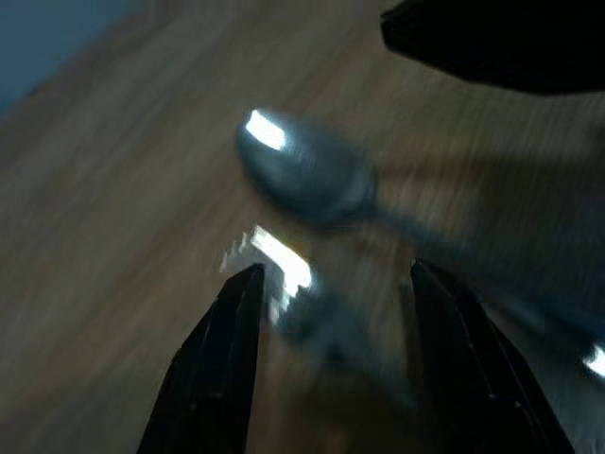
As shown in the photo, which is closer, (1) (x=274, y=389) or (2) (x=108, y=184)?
(1) (x=274, y=389)

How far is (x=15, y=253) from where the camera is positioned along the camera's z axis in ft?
0.64

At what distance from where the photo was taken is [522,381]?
0.219 feet

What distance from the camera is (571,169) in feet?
0.42

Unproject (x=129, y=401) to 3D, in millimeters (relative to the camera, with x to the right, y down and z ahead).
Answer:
(-60, 61, 132)

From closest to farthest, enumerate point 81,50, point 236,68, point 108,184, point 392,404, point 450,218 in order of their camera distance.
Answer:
point 392,404 → point 450,218 → point 108,184 → point 236,68 → point 81,50

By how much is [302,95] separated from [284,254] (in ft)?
0.31

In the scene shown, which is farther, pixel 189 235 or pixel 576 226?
pixel 189 235

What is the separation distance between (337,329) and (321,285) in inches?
0.68

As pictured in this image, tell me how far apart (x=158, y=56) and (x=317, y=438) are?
0.885 ft

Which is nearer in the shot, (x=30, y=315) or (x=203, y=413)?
(x=203, y=413)

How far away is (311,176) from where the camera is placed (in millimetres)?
154

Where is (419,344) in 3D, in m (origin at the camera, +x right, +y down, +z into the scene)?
(0.033, 0.034, 0.110)

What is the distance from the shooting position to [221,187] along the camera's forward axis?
0.18 m

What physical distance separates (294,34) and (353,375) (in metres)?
0.20

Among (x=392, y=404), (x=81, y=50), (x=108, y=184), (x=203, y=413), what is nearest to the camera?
(x=203, y=413)

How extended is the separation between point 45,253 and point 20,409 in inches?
2.96

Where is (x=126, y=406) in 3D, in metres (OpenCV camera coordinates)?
(-0.061, 0.062, 0.131)

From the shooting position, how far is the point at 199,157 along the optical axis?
0.20 m

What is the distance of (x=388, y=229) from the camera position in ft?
0.45

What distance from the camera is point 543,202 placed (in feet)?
0.41

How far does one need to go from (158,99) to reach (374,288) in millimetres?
190

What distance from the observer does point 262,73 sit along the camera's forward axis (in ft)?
0.72
